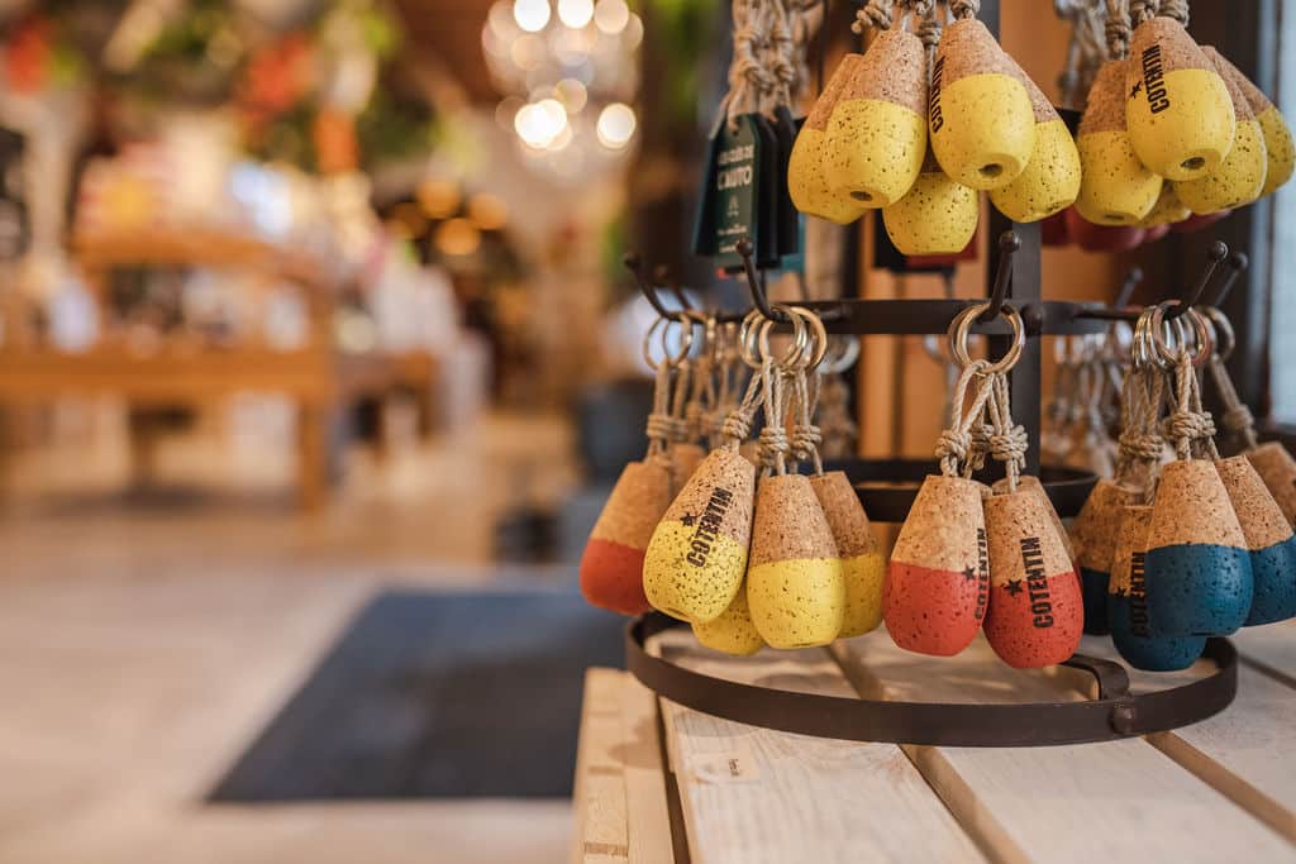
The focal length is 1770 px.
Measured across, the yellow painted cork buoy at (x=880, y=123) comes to 3.6 cm.
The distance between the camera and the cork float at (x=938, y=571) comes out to 66.0 cm.
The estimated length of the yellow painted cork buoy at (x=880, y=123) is 6.8 cm.
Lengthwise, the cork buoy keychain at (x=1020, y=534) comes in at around 13.9 cm.
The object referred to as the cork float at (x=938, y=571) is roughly 6.7 cm long.
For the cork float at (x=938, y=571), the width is 3.8 cm.
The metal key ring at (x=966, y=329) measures 3.0 cm across.
